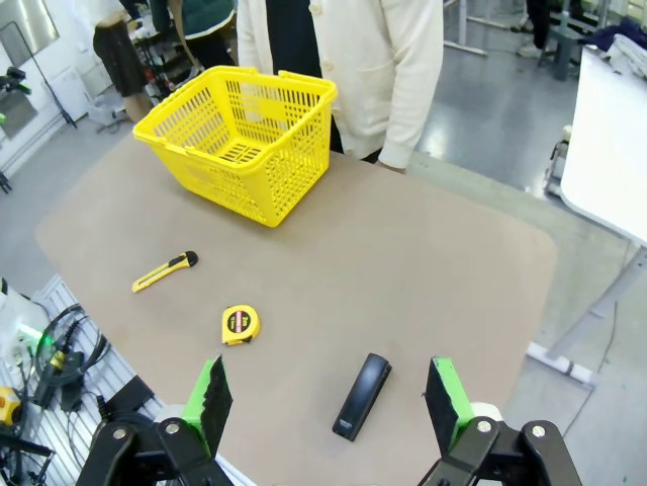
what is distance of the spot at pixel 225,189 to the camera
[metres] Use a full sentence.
The camera sees the spot at pixel 225,189 at a depth of 0.623m.

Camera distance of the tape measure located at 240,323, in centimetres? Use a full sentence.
The tape measure located at 240,323 has a depth from the camera of 54.8cm.

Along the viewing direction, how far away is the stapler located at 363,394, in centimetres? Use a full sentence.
The camera sees the stapler located at 363,394 at a depth of 43.4cm.

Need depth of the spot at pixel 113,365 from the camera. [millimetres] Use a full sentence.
From where the picture was taken, the spot at pixel 113,365 is about 715mm away.

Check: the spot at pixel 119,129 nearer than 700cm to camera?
Yep.

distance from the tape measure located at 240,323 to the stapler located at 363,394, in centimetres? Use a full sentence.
The distance of the tape measure located at 240,323 from the stapler located at 363,394 is about 22.3cm.

